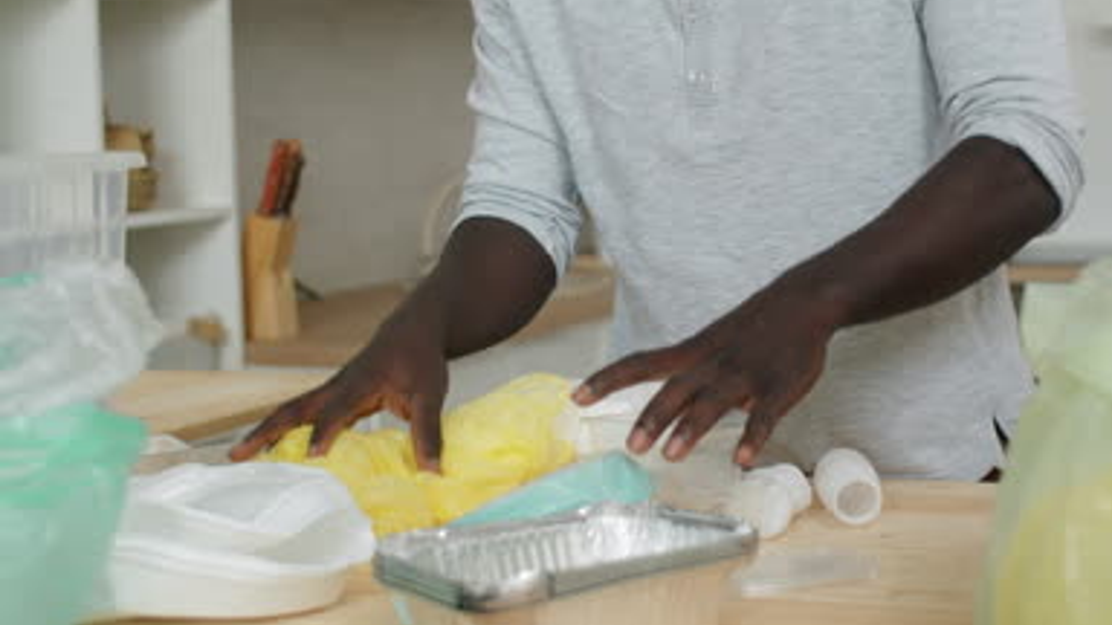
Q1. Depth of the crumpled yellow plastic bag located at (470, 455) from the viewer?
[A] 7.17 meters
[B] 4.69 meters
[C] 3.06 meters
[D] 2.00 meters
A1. [D] 2.00 meters

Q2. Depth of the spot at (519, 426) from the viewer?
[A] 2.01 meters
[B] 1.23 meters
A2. [A] 2.01 meters

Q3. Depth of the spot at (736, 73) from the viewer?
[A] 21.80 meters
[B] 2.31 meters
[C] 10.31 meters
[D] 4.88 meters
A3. [B] 2.31 meters

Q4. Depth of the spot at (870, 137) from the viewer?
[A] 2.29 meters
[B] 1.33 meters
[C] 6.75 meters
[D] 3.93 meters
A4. [A] 2.29 meters

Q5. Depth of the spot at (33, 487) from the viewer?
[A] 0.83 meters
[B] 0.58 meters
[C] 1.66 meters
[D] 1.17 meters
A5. [C] 1.66 meters

